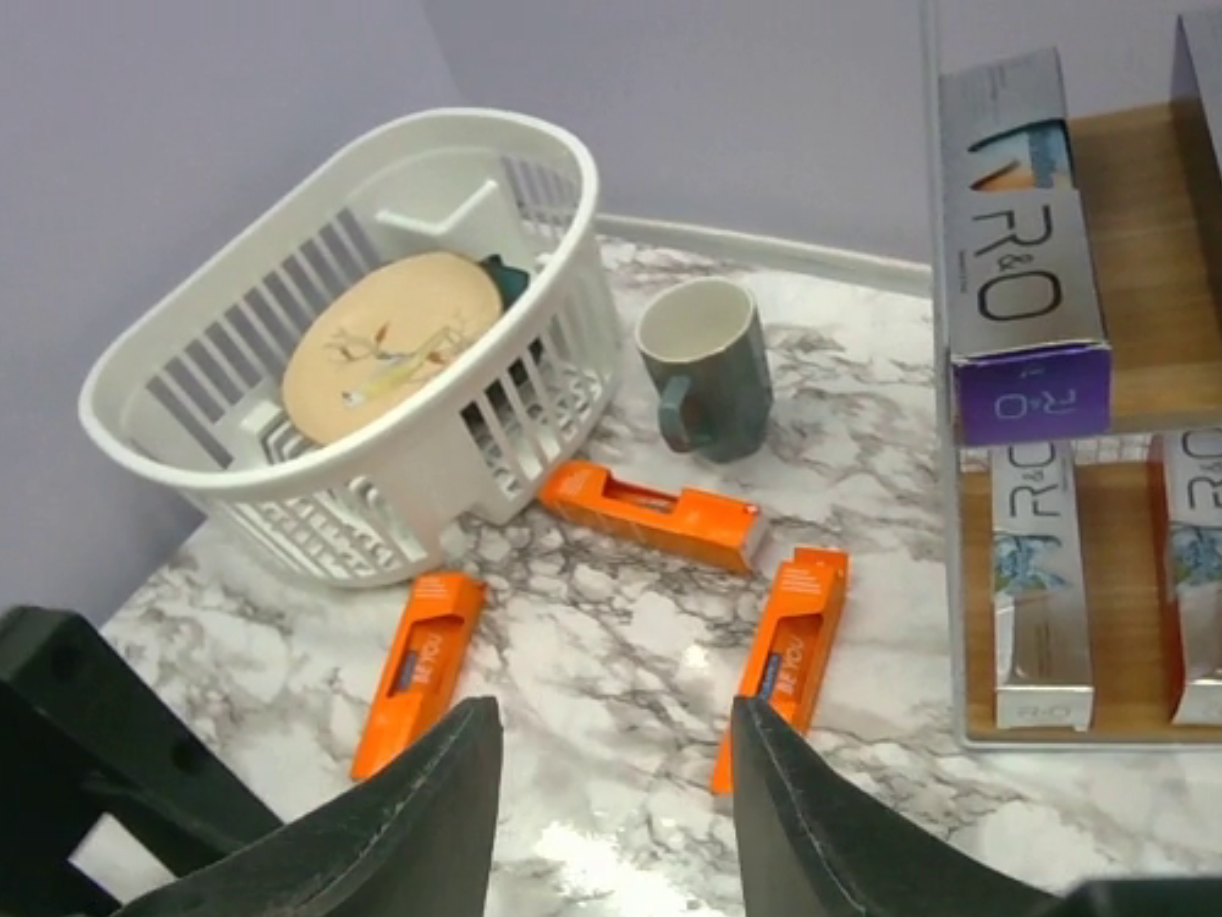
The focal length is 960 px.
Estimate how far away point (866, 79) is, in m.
0.68
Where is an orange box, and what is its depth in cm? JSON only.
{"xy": [800, 622], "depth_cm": 57.8}
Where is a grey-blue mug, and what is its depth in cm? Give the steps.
Pixel: (697, 331)
Opposite edges: (686, 284), (730, 460)
Apparent size = √((730 − 686)² + (460 − 284)²) = 181 px
Real size ≈ 12.5 cm
Depth = focal length × real size ÷ apparent size = 960 × 12.5 ÷ 181 = 66.3 cm
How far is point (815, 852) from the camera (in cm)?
8.6
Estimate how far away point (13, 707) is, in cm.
19.6
